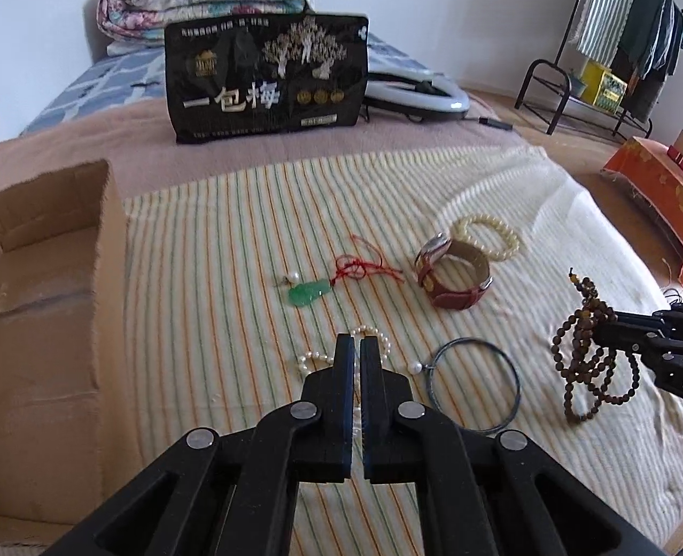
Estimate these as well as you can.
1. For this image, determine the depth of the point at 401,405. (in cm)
8.9 centimetres
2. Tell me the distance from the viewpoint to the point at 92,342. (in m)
0.114 metres
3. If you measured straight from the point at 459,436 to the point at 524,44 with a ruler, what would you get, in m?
2.322 metres
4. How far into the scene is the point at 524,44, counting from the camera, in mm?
1450 millimetres
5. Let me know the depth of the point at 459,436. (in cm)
7.4 centimetres
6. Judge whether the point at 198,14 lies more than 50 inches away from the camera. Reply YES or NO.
NO
